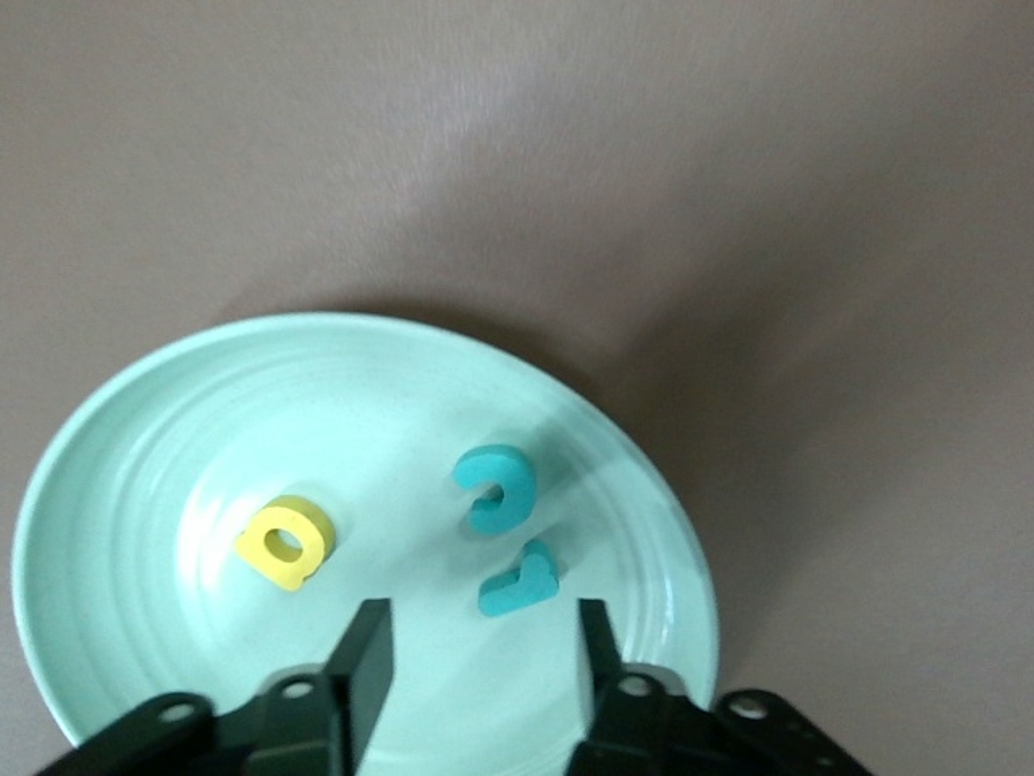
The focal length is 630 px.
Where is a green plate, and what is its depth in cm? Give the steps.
Location: (349, 413)
Edge pixels: (15, 544), (698, 544)
Apparent size = 698 - 15 = 683 px
Real size ≈ 18.3 cm
Distance = focal length * real size / apparent size = 630 * 18.3 / 683 = 16.9 cm
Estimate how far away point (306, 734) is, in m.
0.096
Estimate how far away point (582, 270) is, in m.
0.167
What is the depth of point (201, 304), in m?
0.174
